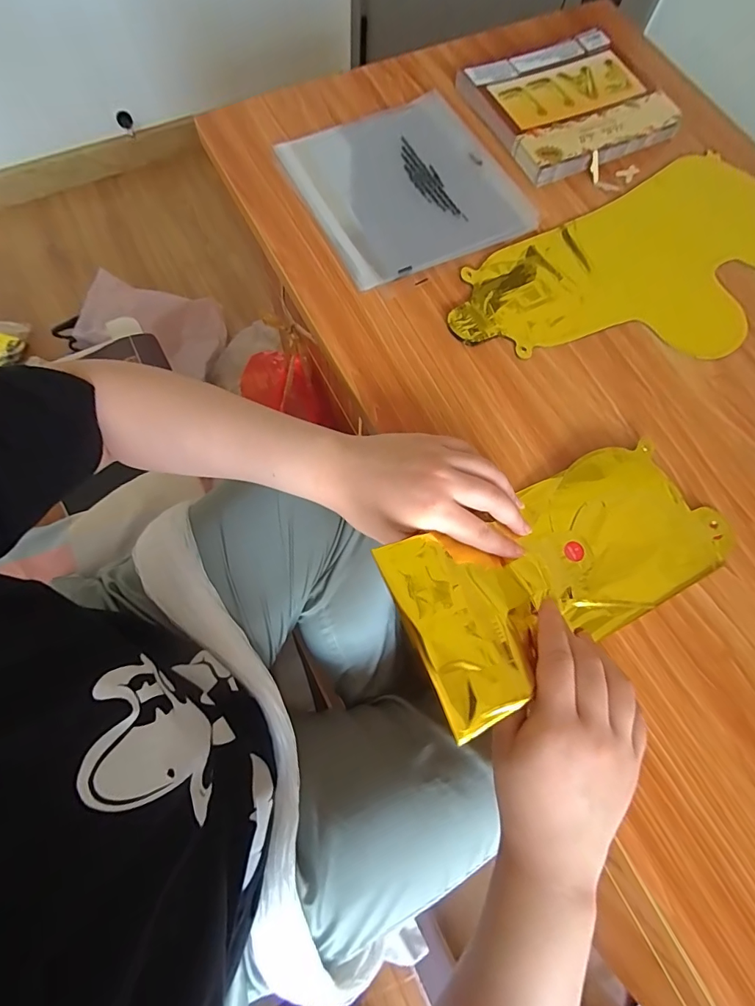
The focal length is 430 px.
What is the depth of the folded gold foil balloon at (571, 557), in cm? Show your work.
Opposite edges: (415, 648), (718, 513)
Physical span ≈ 24.2 cm
Apparent span = √((718 - 415)² + (648 - 513)²) = 332 px
Depth = focal length × physical span / apparent span = 430 × 24.2 / 332 = 31.3 cm
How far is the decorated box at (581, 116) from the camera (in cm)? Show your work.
Opposite edges: (456, 76), (679, 123)
Physical span ≈ 24.6 cm
Apparent span = √((679 - 456)² + (123 - 76)²) = 228 px
Depth = focal length × physical span / apparent span = 430 × 24.6 / 228 = 46.4 cm
